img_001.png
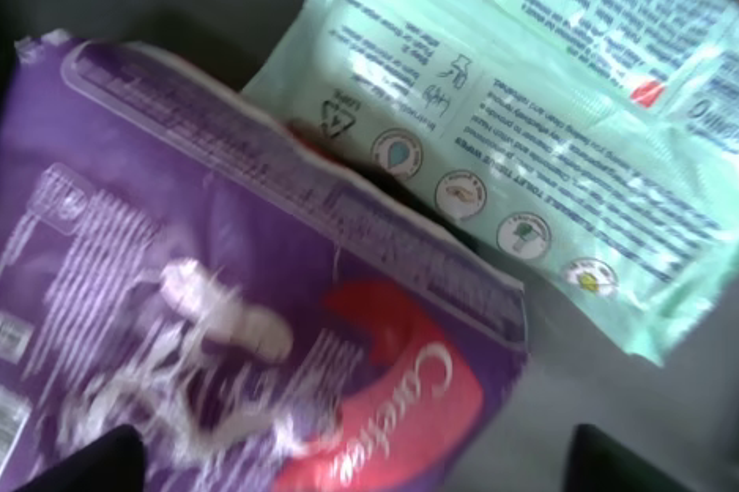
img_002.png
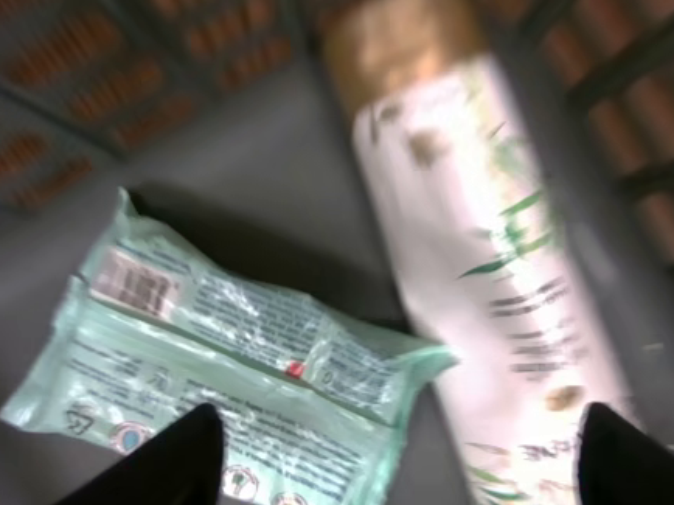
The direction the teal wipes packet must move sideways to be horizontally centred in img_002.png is right.
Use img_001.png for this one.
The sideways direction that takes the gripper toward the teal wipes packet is right.
